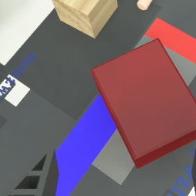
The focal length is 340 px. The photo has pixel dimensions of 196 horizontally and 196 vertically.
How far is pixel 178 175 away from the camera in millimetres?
206

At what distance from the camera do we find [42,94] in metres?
0.24

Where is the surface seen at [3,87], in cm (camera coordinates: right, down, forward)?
(-6.7, -0.8, 24.3)

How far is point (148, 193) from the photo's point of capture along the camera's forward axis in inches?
8.08

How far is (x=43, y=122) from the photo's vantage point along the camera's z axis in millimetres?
230

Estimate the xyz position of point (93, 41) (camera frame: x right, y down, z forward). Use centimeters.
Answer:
(-0.3, -4.1, 24.6)

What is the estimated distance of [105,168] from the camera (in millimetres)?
214

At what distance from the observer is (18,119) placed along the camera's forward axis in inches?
9.20

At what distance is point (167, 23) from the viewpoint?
9.55 inches

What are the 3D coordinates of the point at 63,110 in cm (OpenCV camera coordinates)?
(-2.3, 0.8, 23.1)

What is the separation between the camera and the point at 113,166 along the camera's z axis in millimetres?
214

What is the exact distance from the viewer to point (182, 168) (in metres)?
0.21
